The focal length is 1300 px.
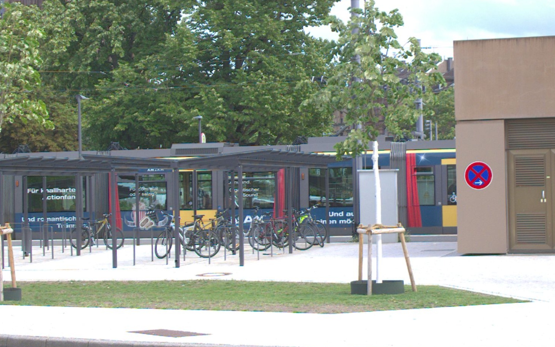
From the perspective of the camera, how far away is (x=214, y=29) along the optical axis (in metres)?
73.8

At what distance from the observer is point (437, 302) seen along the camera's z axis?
18.5m

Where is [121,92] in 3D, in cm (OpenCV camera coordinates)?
(-897, -463, 7472)

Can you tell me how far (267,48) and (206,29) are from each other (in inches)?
255

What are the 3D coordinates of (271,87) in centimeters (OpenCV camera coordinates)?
(-34, -468, 7134)

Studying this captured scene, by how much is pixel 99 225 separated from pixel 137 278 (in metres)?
11.0

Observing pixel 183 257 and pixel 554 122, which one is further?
pixel 183 257

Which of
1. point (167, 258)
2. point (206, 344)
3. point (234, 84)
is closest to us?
point (206, 344)

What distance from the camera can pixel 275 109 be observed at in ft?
236

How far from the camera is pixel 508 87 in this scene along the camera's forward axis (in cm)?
2748

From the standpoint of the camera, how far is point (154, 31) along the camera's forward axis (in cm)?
7696

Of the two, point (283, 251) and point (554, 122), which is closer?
point (554, 122)

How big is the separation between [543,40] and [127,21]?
54.8 m

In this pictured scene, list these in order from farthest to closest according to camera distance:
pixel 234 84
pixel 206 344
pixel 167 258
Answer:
pixel 234 84 > pixel 167 258 > pixel 206 344

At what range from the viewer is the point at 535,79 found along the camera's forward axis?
2735 centimetres

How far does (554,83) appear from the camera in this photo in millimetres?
27251

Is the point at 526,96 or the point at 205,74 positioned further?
the point at 205,74

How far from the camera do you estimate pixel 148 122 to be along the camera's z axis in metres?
74.9

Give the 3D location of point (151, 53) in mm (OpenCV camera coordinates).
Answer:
(-7493, -7087, 77243)

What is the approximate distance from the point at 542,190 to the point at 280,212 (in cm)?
898

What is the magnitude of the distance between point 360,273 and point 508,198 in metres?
4.06

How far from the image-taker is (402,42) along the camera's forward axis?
21.6 meters

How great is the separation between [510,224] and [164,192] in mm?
17672
